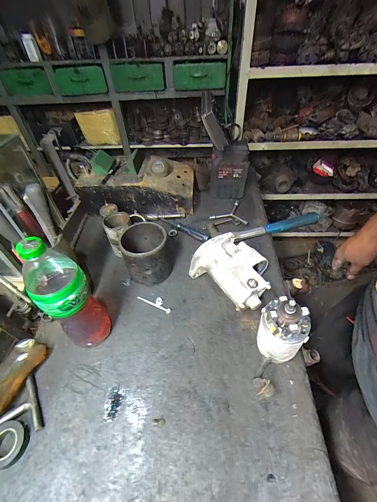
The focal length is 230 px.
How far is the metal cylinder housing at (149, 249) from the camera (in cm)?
56.8
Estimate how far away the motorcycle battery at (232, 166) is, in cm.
73.7
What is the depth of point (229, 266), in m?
0.47
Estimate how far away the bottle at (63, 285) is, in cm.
40.0
